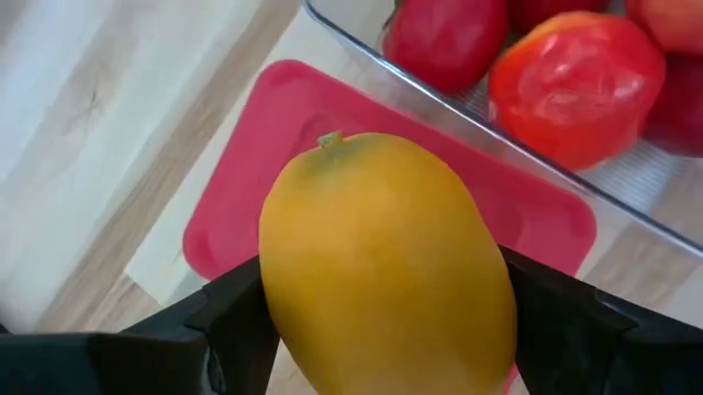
Which is further into the scene, the red basket @ (254, 177) or the orange oval fruit @ (385, 258)?
1. the orange oval fruit
2. the red basket
2
Give me the range from the camera to the point at (578, 167).
1. 18.3 cm
2. 27.8 cm
1
the camera and the point at (265, 371) more than 5 cm apart?
1. No
2. Yes
2
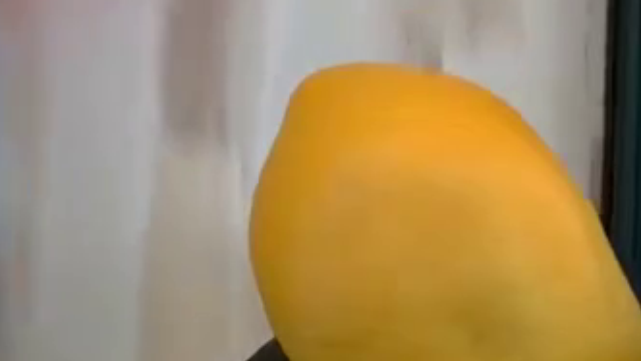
Which is further into the scene, the orange oval fruit @ (445, 307) or the point at (466, 37)?
1. the orange oval fruit @ (445, 307)
2. the point at (466, 37)
2
Give me the range from the camera to the point at (242, 109).
1. 29.3 cm
2. 15.2 cm
1
the camera and the point at (541, 64) more than 20 cm apart?
1. Yes
2. No
1
